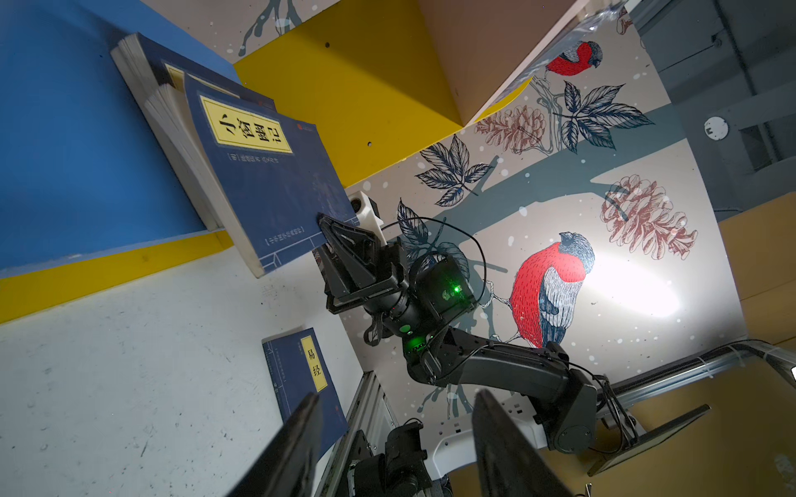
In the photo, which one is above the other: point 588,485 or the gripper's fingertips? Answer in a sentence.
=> The gripper's fingertips appear above point 588,485 in the photo.
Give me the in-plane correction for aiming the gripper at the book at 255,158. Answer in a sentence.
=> Correction is 11 cm left and 4 cm up.
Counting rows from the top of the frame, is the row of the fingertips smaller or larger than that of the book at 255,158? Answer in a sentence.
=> The row number is larger for the fingertips.
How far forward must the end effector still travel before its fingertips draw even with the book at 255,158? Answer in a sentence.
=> I'd say 17 cm.
